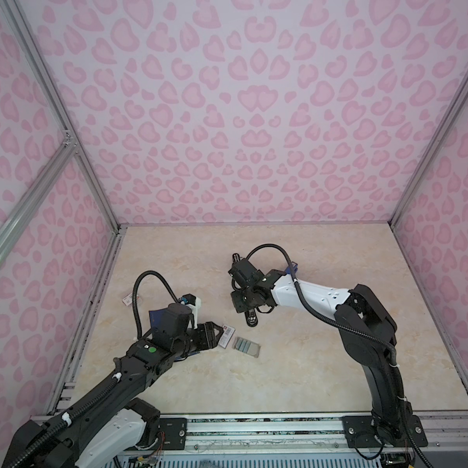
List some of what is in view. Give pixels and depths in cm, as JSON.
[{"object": "aluminium front rail frame", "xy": [251, 434], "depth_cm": 75.8}]
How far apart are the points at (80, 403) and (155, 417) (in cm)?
24.3
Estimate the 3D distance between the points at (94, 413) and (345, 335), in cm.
44.7
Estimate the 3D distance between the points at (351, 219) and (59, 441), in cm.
120.0
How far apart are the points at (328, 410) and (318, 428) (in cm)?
5.4
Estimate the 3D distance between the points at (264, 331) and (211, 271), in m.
0.29
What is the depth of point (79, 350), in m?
0.91
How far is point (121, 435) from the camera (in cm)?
57.1
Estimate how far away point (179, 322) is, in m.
0.65
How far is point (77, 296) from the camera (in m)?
1.00
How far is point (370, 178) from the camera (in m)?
1.11
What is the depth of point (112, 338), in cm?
91.5
